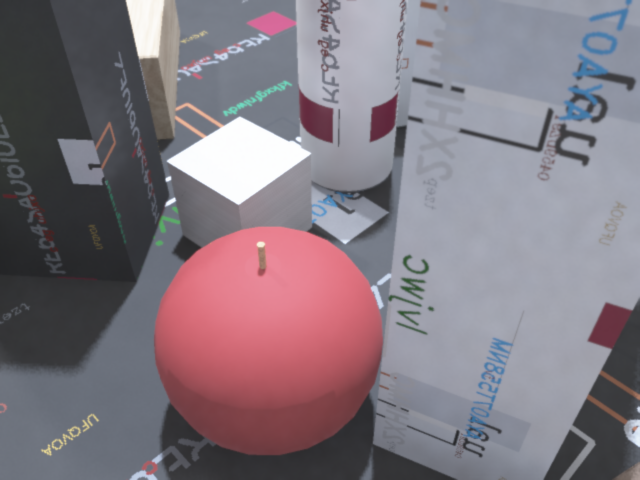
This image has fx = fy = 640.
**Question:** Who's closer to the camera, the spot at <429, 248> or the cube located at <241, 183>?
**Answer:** spot at <429, 248>

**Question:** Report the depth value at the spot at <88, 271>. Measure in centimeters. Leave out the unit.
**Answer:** 30.9

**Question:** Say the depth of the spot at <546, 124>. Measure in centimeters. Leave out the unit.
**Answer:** 13.1

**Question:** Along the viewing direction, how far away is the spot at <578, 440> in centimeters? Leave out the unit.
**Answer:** 25.2

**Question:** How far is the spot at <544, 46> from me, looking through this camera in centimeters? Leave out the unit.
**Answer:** 12.1

